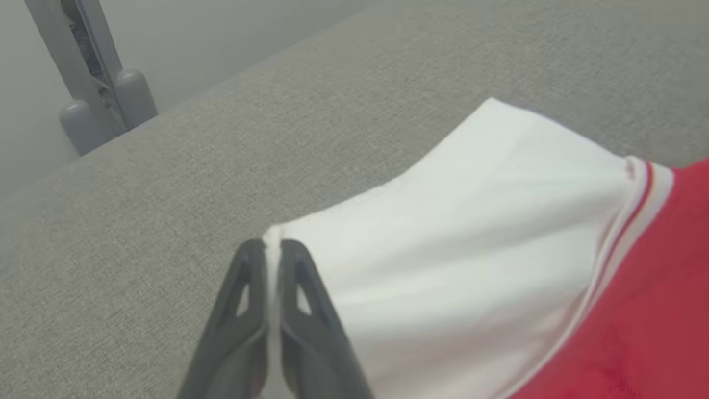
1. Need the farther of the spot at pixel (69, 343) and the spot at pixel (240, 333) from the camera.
the spot at pixel (69, 343)
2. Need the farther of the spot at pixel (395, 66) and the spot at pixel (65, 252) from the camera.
the spot at pixel (395, 66)
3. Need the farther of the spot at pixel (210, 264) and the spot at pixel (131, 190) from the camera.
the spot at pixel (131, 190)
